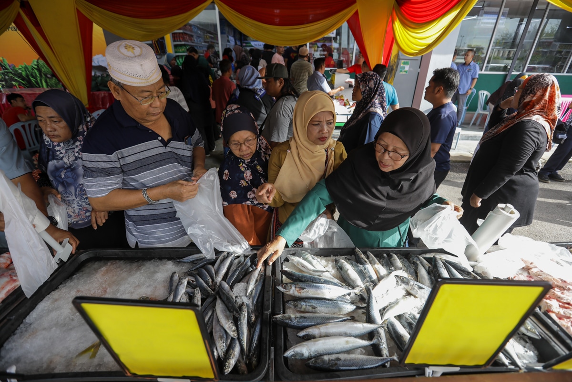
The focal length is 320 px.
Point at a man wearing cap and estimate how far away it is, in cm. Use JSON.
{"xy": [142, 150], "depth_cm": 117.0}
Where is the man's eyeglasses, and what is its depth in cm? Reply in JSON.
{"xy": [149, 98], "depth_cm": 108.2}
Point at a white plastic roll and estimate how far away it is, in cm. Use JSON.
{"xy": [492, 229], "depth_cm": 111.7}
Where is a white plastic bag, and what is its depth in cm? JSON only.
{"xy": [209, 218], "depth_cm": 122.9}
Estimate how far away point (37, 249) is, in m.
1.017
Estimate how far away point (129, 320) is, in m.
0.686
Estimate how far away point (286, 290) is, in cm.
99.5
